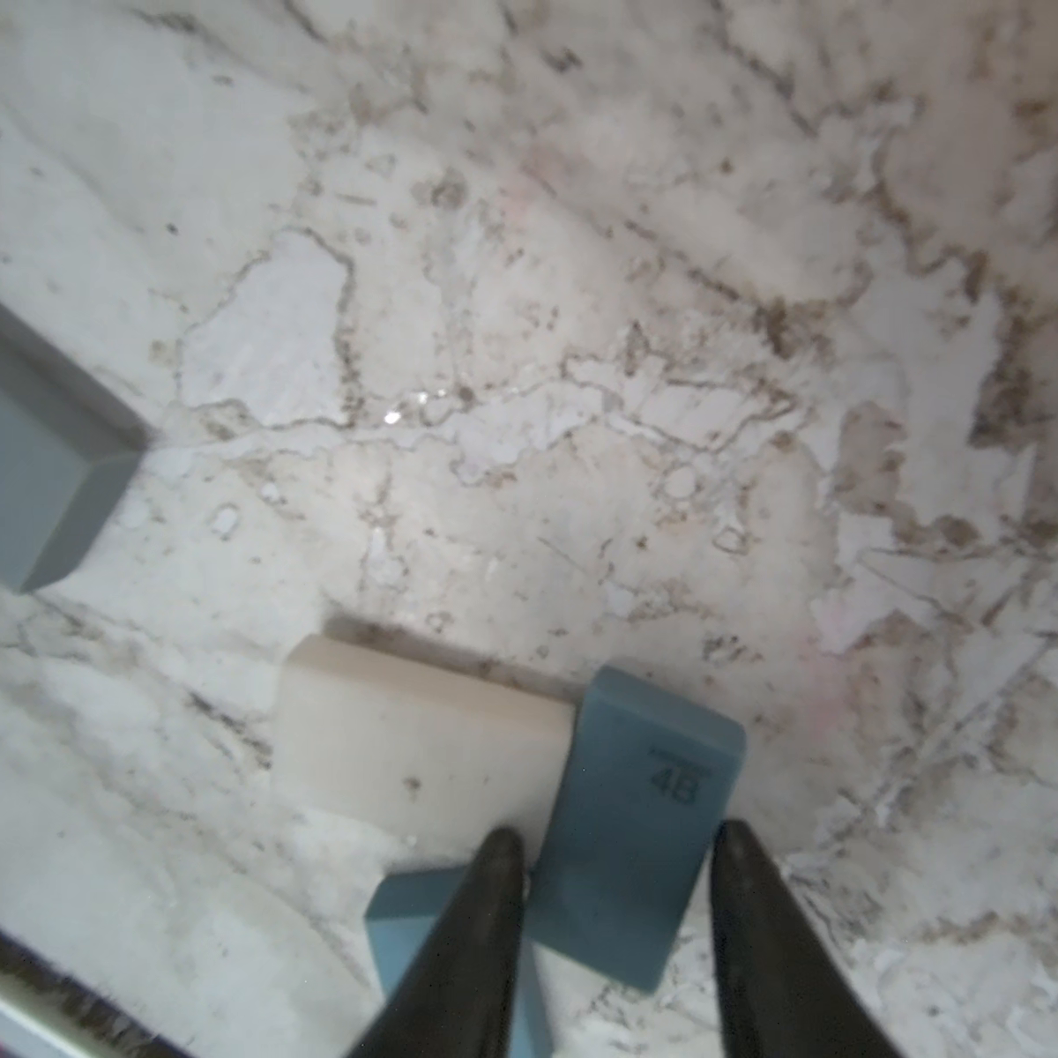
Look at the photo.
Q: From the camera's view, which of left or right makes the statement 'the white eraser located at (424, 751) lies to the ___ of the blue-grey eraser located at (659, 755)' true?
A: left
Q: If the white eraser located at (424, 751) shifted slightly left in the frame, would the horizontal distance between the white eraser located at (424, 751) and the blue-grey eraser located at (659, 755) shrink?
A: no
